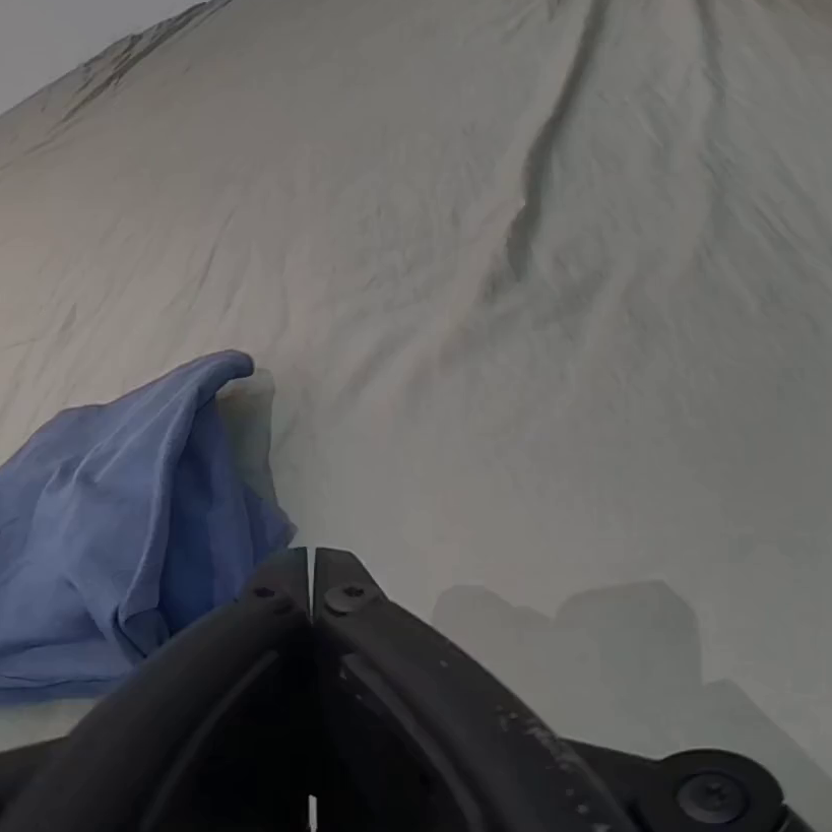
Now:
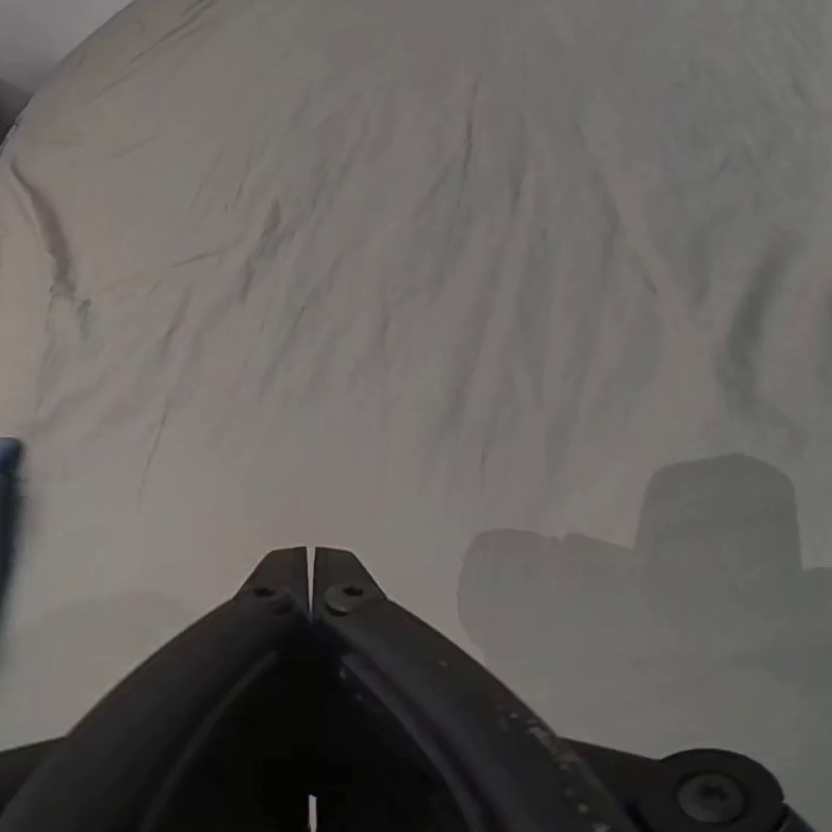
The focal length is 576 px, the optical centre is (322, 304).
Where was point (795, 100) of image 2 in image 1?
[452, 225]
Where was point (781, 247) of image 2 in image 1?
[402, 335]
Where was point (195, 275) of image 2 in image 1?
[15, 358]
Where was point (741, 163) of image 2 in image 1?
[392, 276]
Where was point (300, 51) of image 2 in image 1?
[124, 180]
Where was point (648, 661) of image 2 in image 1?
hidden
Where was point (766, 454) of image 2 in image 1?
[358, 476]
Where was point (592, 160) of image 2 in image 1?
[291, 277]
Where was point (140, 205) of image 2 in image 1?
out of view
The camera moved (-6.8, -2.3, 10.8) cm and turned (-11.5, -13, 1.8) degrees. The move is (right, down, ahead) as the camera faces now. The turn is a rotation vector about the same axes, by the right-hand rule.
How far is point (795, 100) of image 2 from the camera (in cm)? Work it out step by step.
Match in image 1: (452, 225)
Lens distortion: too large to triangulate
Estimated depth ≈ 19.9 cm
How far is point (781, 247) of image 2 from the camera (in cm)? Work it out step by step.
Match in image 1: (402, 335)
Lens distortion: too large to triangulate
Estimated depth ≈ 17.7 cm
